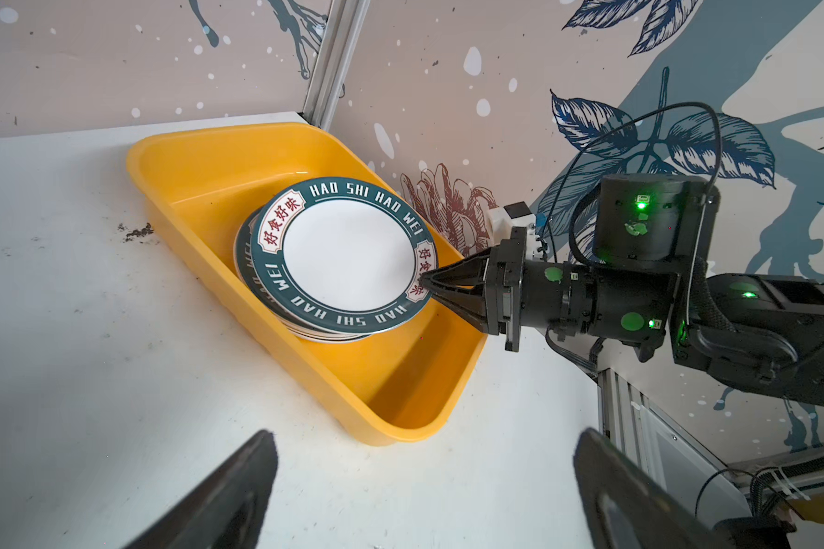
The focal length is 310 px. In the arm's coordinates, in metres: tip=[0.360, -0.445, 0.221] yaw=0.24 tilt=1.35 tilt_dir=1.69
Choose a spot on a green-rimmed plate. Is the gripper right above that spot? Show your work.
Green-rimmed plate: at (341, 243)
Going straight down, the gripper lands: below the image
Error right in the image: about -0.025 m
Error up in the image: about 0.220 m
Image right, in the arm's axes = (cos(yaw), sin(yaw)) = (cos(0.24), sin(0.24)) = (0.971, 0.238)
Image up, in the arm's axes = (-sin(yaw), cos(yaw)) = (-0.238, 0.971)
Move = error right * image right + error up * image up = -0.025 * (0.971, 0.238) + 0.220 * (-0.238, 0.971) = (-0.077, 0.208) m
Target = tip + move = (0.360, -0.445) + (-0.077, 0.208) = (0.283, -0.237) m
Distance to move = sqrt((-0.077)^2 + 0.208^2) = 0.222 m
Lined up (within 0.02 m)? 0.222 >= 0.02, so no
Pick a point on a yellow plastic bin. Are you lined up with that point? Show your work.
Yellow plastic bin: at (387, 382)
Going straight down, the gripper lands: below the image
Error right in the image: about 0.067 m
Error up in the image: about 0.137 m
Image right, in the arm's axes = (cos(yaw), sin(yaw)) = (cos(0.24), sin(0.24)) = (0.971, 0.238)
Image up, in the arm's axes = (-sin(yaw), cos(yaw)) = (-0.238, 0.971)
Move = error right * image right + error up * image up = 0.067 * (0.971, 0.238) + 0.137 * (-0.238, 0.971) = (0.032, 0.149) m
Target = tip + move = (0.360, -0.445) + (0.032, 0.149) = (0.392, -0.296) m
Distance to move = sqrt(0.032^2 + 0.149^2) = 0.152 m
Lined up (within 0.02 m)? 0.152 >= 0.02, so no
